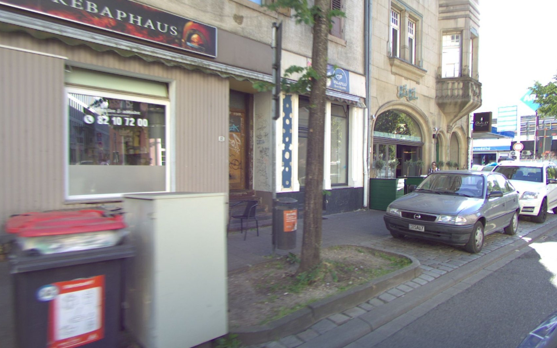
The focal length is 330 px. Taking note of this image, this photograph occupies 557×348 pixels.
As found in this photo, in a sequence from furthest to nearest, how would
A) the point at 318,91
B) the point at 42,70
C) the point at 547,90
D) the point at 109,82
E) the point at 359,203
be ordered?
the point at 547,90, the point at 359,203, the point at 109,82, the point at 42,70, the point at 318,91

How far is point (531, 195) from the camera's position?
900cm

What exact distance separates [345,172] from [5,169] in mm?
8617

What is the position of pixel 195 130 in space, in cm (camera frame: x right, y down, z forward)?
(-171, -86, 672)

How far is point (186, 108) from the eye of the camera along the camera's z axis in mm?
6584

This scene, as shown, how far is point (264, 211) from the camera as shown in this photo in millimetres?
8081

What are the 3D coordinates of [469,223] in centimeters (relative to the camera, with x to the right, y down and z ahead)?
(318, 79, 547)

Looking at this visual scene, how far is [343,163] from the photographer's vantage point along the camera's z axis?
1077 cm

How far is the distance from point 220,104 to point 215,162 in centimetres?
120

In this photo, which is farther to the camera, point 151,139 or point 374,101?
point 374,101

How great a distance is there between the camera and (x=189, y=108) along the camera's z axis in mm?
6643

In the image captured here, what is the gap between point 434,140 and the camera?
1436cm

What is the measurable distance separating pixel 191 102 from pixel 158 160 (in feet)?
4.59

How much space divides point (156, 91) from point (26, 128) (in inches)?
91.5

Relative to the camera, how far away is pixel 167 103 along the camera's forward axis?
660cm

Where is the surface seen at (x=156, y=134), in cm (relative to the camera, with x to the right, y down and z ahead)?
(-257, -80, 686)

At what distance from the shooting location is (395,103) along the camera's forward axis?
12.3 meters

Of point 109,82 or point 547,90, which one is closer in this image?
point 109,82

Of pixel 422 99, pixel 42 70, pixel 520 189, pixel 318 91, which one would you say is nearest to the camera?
pixel 318 91

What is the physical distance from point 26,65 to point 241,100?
4.81 metres

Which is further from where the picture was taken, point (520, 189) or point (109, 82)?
point (520, 189)

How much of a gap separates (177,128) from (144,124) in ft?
2.02

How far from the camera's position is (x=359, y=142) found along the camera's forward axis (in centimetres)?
1063
